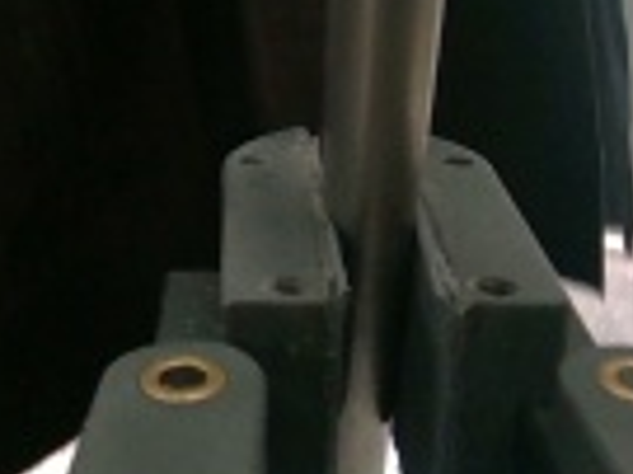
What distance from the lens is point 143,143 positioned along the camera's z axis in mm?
1444

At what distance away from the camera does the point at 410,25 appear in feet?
0.272

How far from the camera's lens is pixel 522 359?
0.267ft

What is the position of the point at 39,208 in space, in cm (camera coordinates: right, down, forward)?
(-36.9, -3.8, 134.2)

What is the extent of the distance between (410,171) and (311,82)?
5.096 ft

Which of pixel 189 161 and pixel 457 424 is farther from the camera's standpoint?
pixel 189 161

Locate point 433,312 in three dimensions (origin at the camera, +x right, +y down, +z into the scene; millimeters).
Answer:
(9, 6, 85)

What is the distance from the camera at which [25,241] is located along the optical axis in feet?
4.384

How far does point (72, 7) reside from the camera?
1.314 metres

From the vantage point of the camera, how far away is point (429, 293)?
85mm

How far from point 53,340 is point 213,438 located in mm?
1384

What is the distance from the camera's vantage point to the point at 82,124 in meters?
1.363

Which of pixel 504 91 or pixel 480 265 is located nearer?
pixel 480 265

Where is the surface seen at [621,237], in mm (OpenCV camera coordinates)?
(610, -4, 2096)

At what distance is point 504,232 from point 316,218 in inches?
0.66

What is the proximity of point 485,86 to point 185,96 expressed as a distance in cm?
44.4

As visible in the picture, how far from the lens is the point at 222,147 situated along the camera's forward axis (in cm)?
155.3

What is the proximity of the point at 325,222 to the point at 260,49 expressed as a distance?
1507 millimetres

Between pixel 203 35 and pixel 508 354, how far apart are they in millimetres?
1449

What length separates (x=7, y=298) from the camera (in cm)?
133.1

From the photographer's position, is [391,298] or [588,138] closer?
[391,298]
